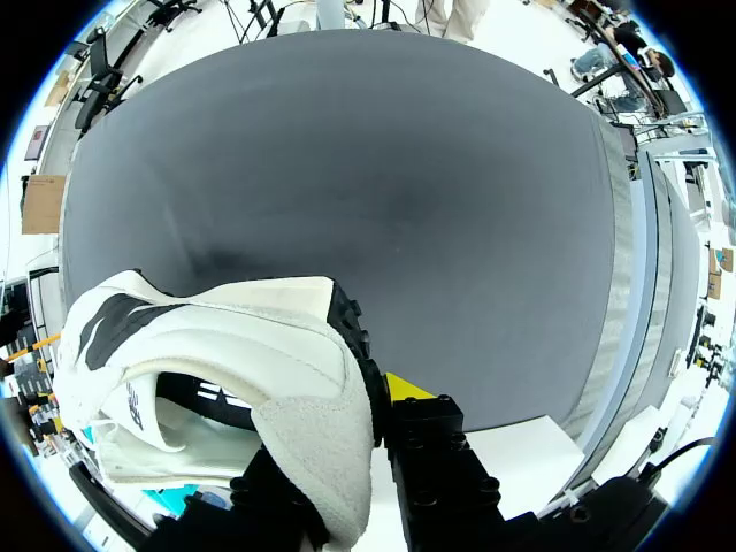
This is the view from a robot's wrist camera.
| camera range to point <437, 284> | 29.5cm |
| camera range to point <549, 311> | 30.3cm |
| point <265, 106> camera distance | 25.9cm |
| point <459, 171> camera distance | 27.6cm |
